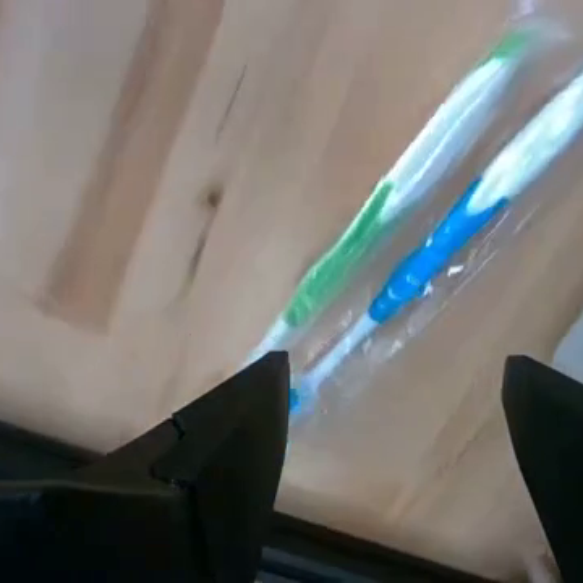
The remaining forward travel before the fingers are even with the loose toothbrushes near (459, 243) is 8.1 centimetres.
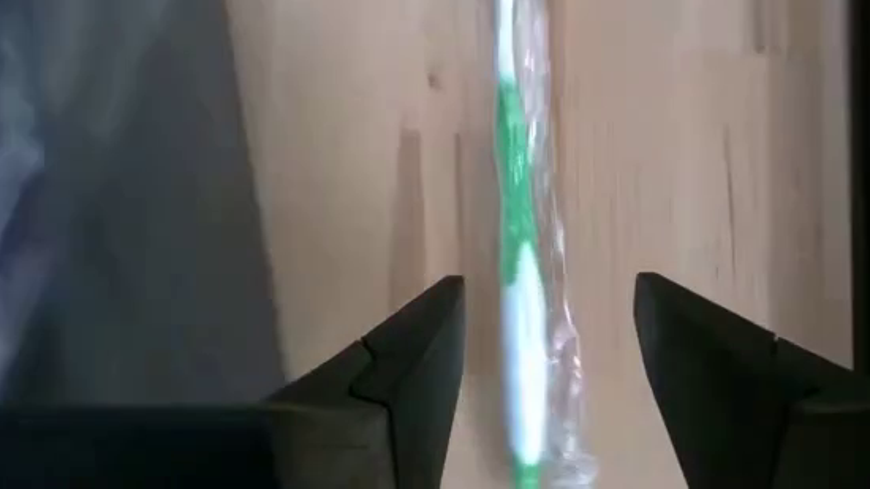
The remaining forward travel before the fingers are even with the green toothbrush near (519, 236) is 5.0 centimetres.
